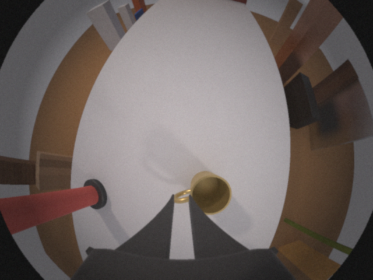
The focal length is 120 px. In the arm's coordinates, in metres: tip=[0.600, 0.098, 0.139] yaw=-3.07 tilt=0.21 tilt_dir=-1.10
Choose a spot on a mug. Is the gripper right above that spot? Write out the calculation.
Mug: at (207, 192)
Spot straight below the gripper: (186, 181)
Gap right in the image ≈ 0.048 m
Gap up in the image ≈ -0.028 m
Image right, in the arm's axes = (cos(yaw), sin(yaw)) = (cos(-3.07), sin(-3.07)) = (-0.997, -0.072)
Image up, in the arm's axes = (-sin(yaw), cos(yaw)) = (0.072, -0.997)
Move = gap right × image right + gap up × image up = 0.048 × (-0.997, -0.072) + (-0.028) × (0.072, -0.997) = (-0.050, 0.024) m
Target = tip + move = (0.600, 0.098) + (-0.050, 0.024) = (0.550, 0.122) m
Distance to move = √((-0.050)² + 0.024²) = 0.055 m
Lined up (within 0.02 m)? 0.055 ≥ 0.02, so no
